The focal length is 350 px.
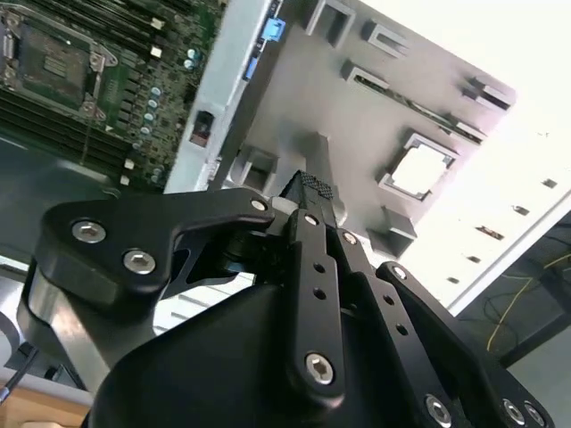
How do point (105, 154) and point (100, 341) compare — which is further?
point (105, 154)

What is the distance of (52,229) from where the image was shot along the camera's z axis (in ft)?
0.232

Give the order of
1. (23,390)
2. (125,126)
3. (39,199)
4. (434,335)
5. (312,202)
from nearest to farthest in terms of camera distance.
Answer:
1. (434,335)
2. (312,202)
3. (39,199)
4. (125,126)
5. (23,390)

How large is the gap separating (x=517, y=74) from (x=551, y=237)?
135.2 centimetres

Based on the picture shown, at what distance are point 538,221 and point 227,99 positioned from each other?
400 millimetres

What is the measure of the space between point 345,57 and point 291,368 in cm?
30.8

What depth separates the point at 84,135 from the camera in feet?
1.152

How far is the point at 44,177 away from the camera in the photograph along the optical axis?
0.338m

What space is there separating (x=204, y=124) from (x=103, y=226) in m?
0.119

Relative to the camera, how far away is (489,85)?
305 millimetres

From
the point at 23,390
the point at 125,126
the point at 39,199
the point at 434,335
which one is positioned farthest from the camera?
the point at 23,390

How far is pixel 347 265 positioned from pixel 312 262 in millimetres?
21

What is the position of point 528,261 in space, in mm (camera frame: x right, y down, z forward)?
(1007, 208, 1440)

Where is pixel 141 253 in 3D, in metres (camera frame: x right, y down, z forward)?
(-0.031, 0.009, 0.076)

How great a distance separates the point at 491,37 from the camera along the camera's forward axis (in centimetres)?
30.9

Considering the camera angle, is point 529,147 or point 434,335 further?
point 529,147

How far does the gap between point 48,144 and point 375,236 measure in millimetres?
362

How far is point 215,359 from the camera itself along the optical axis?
65 millimetres

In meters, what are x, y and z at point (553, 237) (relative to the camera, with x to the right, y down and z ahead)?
(1.054, 0.103, 1.366)

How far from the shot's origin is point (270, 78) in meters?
0.328

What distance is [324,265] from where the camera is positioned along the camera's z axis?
0.099 m

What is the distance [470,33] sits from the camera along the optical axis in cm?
30.7

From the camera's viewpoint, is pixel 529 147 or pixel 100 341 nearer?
pixel 100 341
